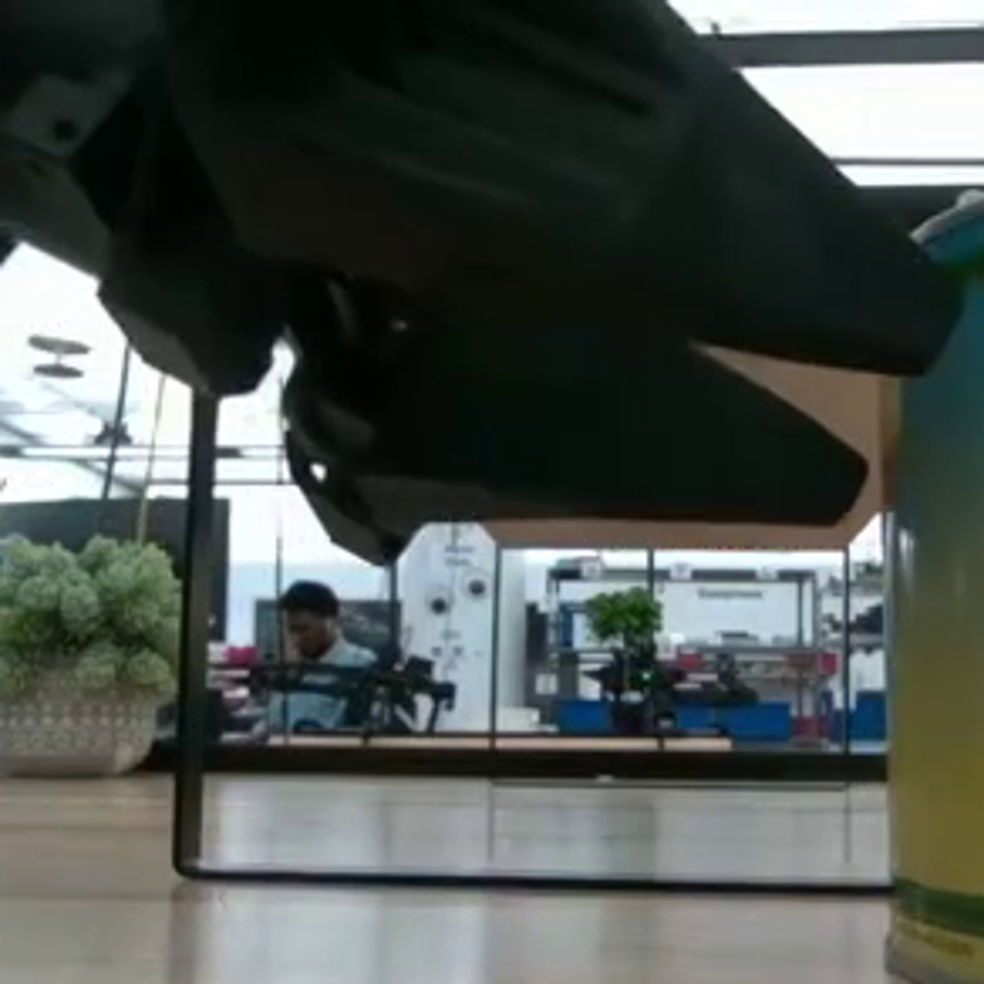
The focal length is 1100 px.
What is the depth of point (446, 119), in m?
0.110
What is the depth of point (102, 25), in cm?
13.1
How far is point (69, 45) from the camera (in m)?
0.132
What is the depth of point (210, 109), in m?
0.098
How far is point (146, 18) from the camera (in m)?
0.130
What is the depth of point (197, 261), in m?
0.162
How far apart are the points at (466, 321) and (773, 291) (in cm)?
7.7
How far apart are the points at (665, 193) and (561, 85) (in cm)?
1.7
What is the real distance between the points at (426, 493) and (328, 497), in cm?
2.9
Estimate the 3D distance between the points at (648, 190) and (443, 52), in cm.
2.8
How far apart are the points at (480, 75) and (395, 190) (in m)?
0.022
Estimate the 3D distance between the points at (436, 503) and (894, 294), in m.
0.088
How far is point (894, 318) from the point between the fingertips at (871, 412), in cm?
2.6
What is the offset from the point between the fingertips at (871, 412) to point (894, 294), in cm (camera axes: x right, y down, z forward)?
-0.3, -0.9, -2.5
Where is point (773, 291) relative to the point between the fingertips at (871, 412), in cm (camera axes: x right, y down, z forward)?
-1.8, -0.8, -2.9
